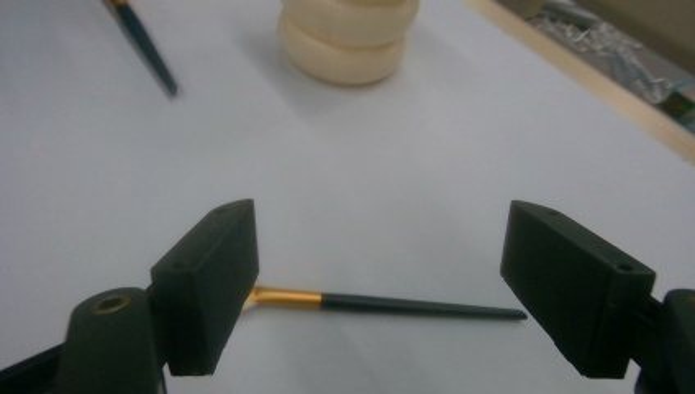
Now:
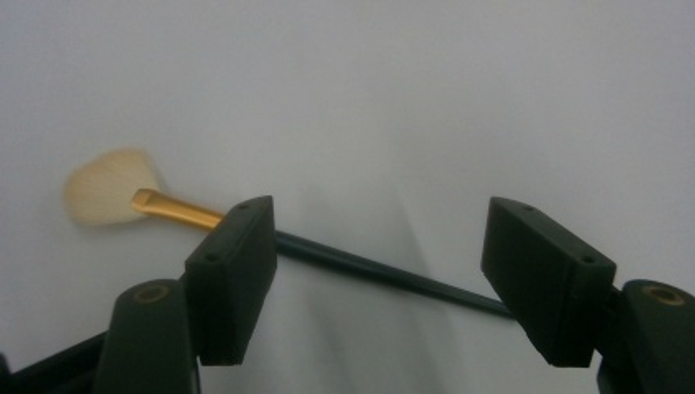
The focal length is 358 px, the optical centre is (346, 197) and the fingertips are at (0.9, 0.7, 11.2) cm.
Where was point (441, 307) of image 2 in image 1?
[452, 323]
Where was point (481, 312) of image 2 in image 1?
[488, 320]
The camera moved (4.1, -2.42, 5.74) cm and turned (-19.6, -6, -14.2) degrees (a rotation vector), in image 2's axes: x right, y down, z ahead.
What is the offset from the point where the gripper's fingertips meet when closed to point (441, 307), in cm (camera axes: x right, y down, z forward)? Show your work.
Match in image 1: (452, 323)
Lens distortion: small
With the camera's turn undone = (452, 323) rotated by (19.6, 6, 14.2) degrees = (467, 224)
Parallax in y = 224 - 307 = -83 px
Pixels from centre = 224 - 197 = 27 px
Depth = (focal length × move down - pixels from centre × move ahead) / parallax = (358 × (-2.42) - 27 × 5.74) / (-83) = (-866.36 - 154.98) / (-83) = -1021.34 / (-83) = 12.3 cm
Right of the camera = (x - centre x) × depth / focal length = (441 - 346) × 12.3 / 358 = 3.3 cm
Down from the camera = (y - centre y) × depth / focal length = (307 - 197) × 12.3 / 358 = 3.8 cm
From the fingertips = (right, down, depth) - fingertips = (3.3, 3.8, 12.3) - (0.9, 0.7, 11.2) = (2.4, 3.1, 1.1) cm
Between the fingers? no
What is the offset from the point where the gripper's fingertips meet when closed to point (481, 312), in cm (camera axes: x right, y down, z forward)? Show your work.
Match in image 1: (488, 320)
Lens distortion: small
With the camera's turn undone = (488, 320) rotated by (19.6, 6, 14.2) degrees = (502, 231)
Parallax in y = 231 - 312 = -81 px
Pixels from centre = 231 - 197 = 34 px
Depth = (focal length × move down - pixels from centre × move ahead) / parallax = (358 × (-2.42) - 34 × 5.74) / (-81) = (-866.36 - 195.16) / (-81) = -1061.52 / (-81) = 13.1 cm
Right of the camera = (x - centre x) × depth / focal length = (481 - 346) × 13.1 / 358 = 4.9 cm
Down from the camera = (y - centre y) × depth / focal length = (312 - 197) × 13.1 / 358 = 4.2 cm
From the fingertips = (right, down, depth) - fingertips = (4.9, 4.2, 13.1) - (0.9, 0.7, 11.2) = (4.0, 3.5, 1.9) cm
Between the fingers? no
